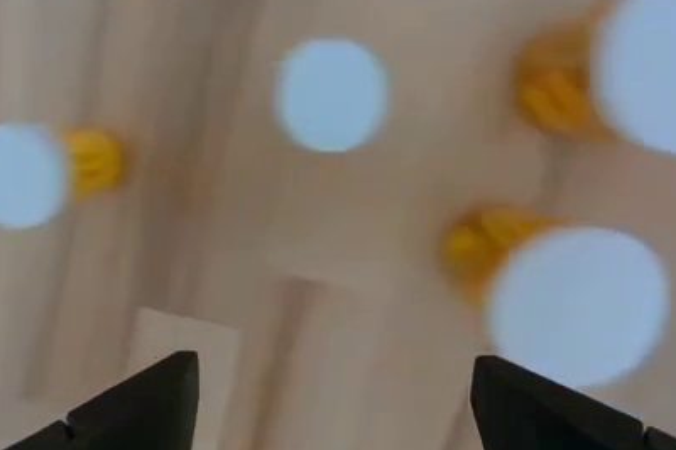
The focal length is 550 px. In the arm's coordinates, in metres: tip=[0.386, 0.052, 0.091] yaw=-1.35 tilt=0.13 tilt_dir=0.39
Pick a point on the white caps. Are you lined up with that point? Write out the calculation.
White caps: at (578, 305)
Going straight down, the gripper lands at: (329, 280)
Error right in the image ≈ 0.062 m
Error up in the image ≈ 0.008 m, ignoring height (the point only appears below the landing spot because of the viewpoint)
Image right, in the arm's axes = (cos(yaw), sin(yaw)) = (cos(-1.35), sin(-1.35)) = (0.219, -0.976)
Image up, in the arm's axes = (-sin(yaw), cos(yaw)) = (0.976, 0.219)
Move = error right · image right + error up · image up = 0.062 · (0.219, -0.976) + 0.008 · (0.976, 0.219) = (0.021, -0.059) m
Goal = tip + move = (0.386, 0.052) + (0.021, -0.059) = (0.407, -0.007) m
Distance to move = √(0.021² + (-0.059)²) = 0.063 m
Lined up (within 0.02 m)? 0.063 ≥ 0.02, so no
